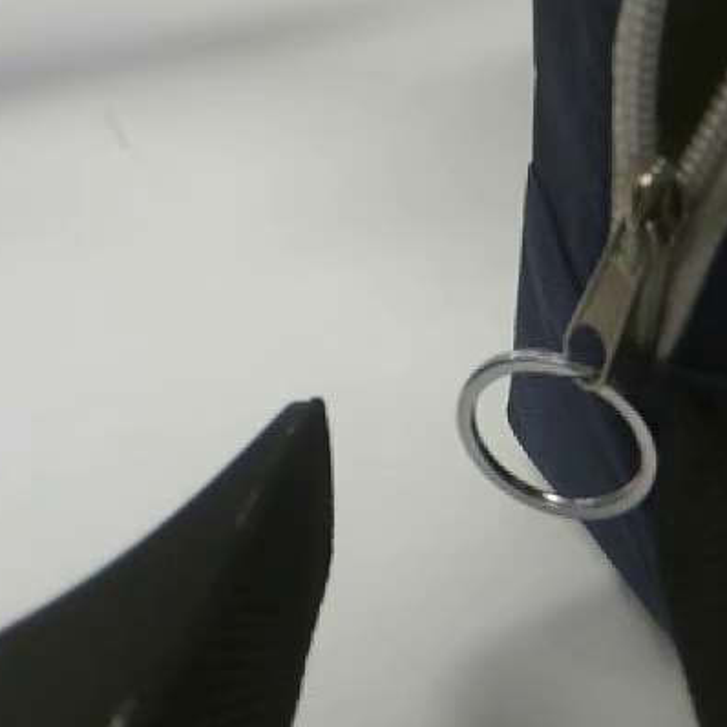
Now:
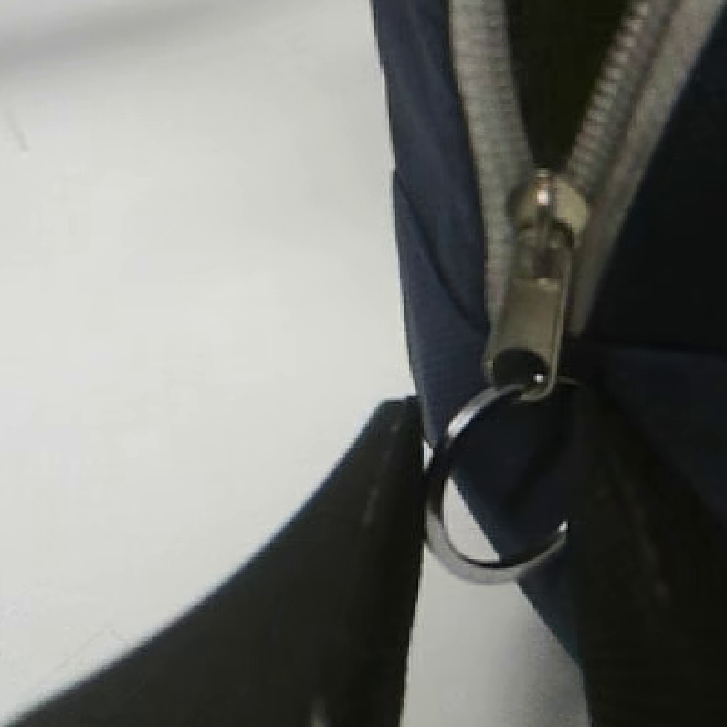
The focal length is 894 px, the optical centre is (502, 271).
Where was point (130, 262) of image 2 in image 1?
[210, 262]
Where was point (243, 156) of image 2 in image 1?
[318, 170]
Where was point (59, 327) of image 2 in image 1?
[142, 319]
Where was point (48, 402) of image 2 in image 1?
[131, 387]
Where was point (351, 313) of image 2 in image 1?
[419, 321]
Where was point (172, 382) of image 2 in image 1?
[248, 375]
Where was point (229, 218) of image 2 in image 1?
[303, 226]
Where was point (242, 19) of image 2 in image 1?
[318, 44]
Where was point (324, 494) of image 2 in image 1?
on the gripper
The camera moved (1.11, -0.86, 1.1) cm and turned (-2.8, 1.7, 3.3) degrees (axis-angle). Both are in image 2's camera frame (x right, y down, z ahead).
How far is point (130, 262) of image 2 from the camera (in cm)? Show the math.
Same point in image 1: (210, 262)
Lens distortion: small
With the camera's turn undone = (210, 262) rotated by (2.8, -1.7, -3.3) degrees = (179, 236)
Shift in x = 179 - 130 = 49 px
Pixels from centre = 179 - 502 = -323 px
Depth = (focal length * move right - pixels from centre * move ahead) / shift = (894 * 1.11 - (-323) * 1.1) / 49 = (992.34 - (-355.3)) / 49 = 1347.64 / 49 = 27.5 cm
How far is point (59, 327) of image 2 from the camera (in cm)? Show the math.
Same point in image 1: (142, 319)
Lens distortion: small
With the camera's turn undone = (142, 319) rotated by (2.8, -1.7, -3.3) degrees = (114, 297)
Shift in x = 114 - 59 = 55 px
Pixels from centre = 114 - 502 = -388 px
Depth = (focal length * move right - pixels from centre * move ahead) / shift = (894 * 1.11 - (-388) * 1.1) / 55 = (992.34 - (-426.8)) / 55 = 1419.14 / 55 = 25.8 cm
